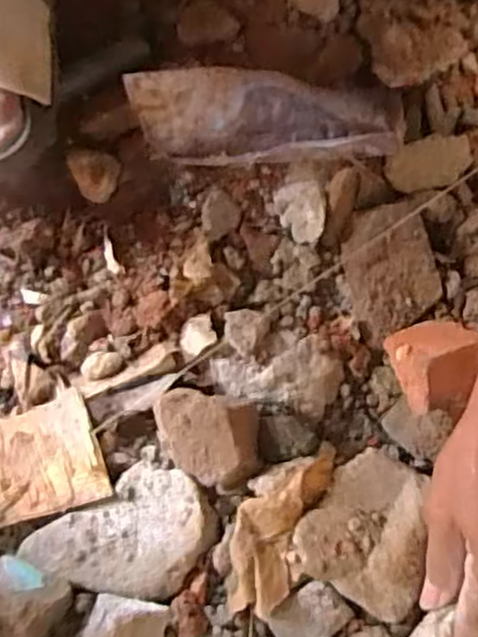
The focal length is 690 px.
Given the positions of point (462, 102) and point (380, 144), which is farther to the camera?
point (462, 102)

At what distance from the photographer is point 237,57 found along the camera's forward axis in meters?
0.494

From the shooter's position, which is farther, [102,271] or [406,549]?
[102,271]

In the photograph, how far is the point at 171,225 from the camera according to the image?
47.6 centimetres

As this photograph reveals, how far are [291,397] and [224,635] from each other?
0.148 meters

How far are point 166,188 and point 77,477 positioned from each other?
20.4cm

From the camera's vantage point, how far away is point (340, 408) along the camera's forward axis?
17.12 inches

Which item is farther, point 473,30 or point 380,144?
point 473,30

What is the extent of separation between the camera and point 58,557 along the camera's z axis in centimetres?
40.6

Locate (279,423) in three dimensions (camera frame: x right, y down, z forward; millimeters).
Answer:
(25, 65, 417)

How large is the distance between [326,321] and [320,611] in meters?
0.185

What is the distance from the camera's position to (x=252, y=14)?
49.7cm

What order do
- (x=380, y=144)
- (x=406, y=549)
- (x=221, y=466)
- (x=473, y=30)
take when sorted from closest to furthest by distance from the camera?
(x=406, y=549)
(x=221, y=466)
(x=380, y=144)
(x=473, y=30)

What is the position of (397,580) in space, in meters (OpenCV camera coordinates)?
(0.087, 0.145, 0.364)

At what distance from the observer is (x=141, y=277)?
18.07 inches

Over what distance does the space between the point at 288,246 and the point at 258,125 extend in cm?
7.8

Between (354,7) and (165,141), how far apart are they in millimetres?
164

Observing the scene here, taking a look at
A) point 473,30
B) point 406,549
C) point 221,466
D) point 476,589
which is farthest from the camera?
point 473,30

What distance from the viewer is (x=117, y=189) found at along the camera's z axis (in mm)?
485

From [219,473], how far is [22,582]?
0.126 m

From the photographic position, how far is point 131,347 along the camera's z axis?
0.448 metres

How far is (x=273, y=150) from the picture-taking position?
46.6cm

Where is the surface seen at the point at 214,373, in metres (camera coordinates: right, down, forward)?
(-0.015, 0.036, 0.446)
